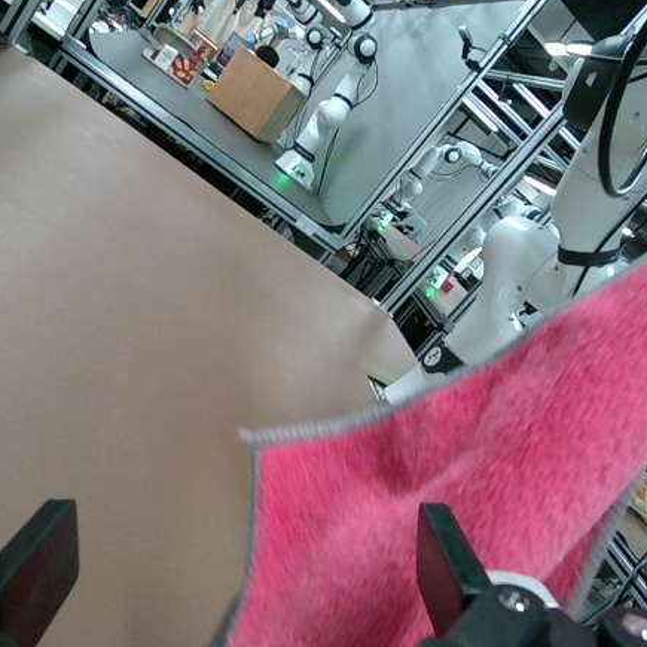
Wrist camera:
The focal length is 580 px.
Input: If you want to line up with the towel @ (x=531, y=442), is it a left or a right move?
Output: right
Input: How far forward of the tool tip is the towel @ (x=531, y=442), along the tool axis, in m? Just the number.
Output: 0.017
